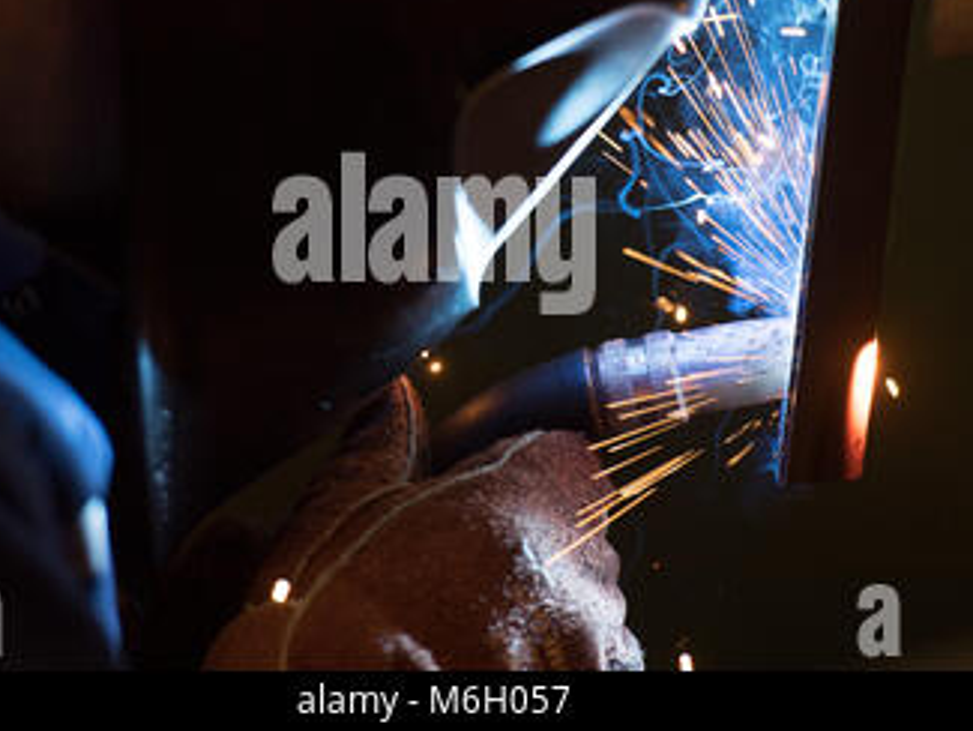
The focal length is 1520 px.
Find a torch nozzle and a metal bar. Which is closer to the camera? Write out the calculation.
Torch nozzle: pixel (627, 384), depth: about 56.6 cm
Metal bar: pixel (848, 229), depth: about 44.4 cm
Depths: 44.4 < 56.6
Answer: metal bar
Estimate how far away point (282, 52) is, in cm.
32.0
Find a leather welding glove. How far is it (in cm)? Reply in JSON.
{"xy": [438, 561], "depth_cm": 48.0}
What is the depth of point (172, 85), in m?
0.320
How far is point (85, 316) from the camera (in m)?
0.343
